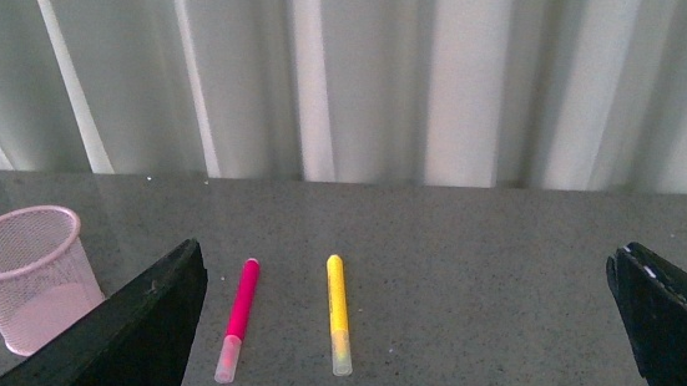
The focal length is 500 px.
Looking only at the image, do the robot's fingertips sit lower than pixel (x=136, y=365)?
no
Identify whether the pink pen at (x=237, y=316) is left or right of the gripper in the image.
left
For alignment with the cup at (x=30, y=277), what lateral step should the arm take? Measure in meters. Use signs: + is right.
-0.259
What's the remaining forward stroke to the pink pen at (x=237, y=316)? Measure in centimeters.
23.1
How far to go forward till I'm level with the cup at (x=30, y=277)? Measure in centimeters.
19.7
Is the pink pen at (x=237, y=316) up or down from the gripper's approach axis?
down
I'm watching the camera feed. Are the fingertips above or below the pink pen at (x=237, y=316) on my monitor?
above
